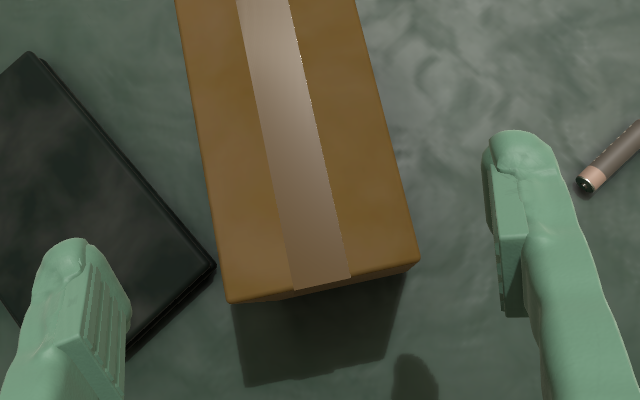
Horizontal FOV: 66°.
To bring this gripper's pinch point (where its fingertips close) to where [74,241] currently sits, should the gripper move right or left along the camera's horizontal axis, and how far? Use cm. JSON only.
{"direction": "left", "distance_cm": 5.6}

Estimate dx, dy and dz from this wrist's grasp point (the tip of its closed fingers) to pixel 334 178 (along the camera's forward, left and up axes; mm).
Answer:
(41, -12, 16)

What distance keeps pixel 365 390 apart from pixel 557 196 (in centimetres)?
17.1

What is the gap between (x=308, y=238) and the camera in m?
0.173

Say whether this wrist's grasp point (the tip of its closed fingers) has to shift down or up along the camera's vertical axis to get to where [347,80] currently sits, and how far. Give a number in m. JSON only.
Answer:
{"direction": "up", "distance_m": 0.052}

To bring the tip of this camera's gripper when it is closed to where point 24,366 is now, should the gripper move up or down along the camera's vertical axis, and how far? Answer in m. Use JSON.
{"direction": "down", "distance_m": 0.025}

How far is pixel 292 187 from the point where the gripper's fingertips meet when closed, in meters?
0.044

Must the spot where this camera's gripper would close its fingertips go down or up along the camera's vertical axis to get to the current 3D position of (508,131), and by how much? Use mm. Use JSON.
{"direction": "up", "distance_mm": 24}

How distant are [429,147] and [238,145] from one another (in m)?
0.117

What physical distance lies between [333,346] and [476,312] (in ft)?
0.238

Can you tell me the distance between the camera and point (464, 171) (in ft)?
0.841

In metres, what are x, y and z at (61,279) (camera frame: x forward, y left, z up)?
(0.120, 0.062, -0.019)

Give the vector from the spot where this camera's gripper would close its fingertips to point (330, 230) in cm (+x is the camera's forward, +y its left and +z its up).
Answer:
(3.7, -1.0, -0.3)

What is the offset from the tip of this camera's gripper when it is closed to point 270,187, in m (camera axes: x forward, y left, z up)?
(0.043, 0.011, 0.013)

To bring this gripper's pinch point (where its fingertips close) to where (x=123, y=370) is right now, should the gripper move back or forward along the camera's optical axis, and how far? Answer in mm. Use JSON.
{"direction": "back", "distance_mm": 19}

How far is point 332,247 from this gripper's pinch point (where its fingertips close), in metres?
0.039

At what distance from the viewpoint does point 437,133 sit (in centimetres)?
26.2

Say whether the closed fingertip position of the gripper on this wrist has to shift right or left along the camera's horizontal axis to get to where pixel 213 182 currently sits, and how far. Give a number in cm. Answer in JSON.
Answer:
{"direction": "left", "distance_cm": 3.2}

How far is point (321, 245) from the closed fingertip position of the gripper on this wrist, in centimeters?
3.8

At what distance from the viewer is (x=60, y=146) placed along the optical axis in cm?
26.8
